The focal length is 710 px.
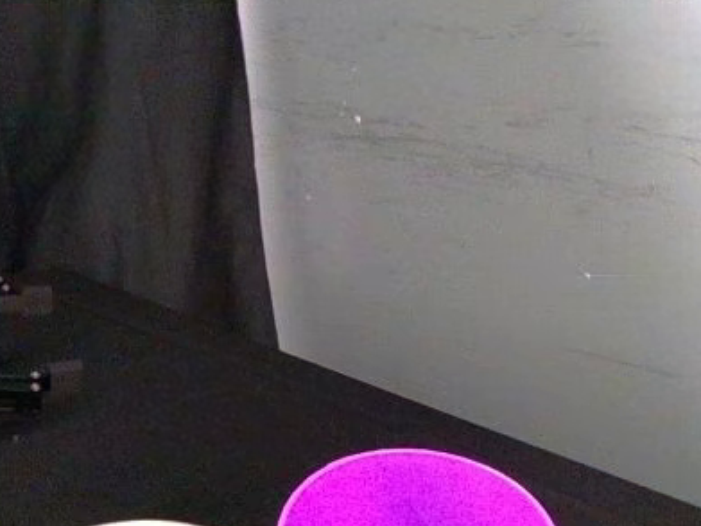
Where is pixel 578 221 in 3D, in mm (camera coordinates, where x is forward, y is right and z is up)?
(749, 241, 43)

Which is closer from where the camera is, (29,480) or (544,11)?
(29,480)

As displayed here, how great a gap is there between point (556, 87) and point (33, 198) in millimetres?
631

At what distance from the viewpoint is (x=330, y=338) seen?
102.5 centimetres

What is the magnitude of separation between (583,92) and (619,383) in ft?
1.016

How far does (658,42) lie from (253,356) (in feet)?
1.555

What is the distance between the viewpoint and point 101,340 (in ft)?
2.242

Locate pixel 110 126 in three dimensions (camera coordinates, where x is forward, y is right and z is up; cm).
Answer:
(91.7, -30.6, 17.2)

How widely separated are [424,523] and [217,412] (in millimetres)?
427

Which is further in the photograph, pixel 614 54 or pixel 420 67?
pixel 420 67

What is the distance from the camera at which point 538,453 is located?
493 mm

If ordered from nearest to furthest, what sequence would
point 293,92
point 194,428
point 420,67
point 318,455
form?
point 318,455
point 194,428
point 420,67
point 293,92

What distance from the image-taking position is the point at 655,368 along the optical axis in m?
0.730

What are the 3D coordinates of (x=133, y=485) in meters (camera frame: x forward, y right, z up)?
(0.466, -0.146, -0.150)

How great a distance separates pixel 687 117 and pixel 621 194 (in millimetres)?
94

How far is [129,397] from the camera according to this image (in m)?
0.579

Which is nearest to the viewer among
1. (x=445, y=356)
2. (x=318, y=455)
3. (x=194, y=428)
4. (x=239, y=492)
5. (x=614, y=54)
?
(x=239, y=492)

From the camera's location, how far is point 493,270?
82.6cm

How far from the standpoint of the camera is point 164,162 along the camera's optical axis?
0.948 meters

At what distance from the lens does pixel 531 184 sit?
773mm

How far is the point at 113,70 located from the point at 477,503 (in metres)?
0.873

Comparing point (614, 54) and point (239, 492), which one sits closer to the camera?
point (239, 492)

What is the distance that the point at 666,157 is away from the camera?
0.680 metres
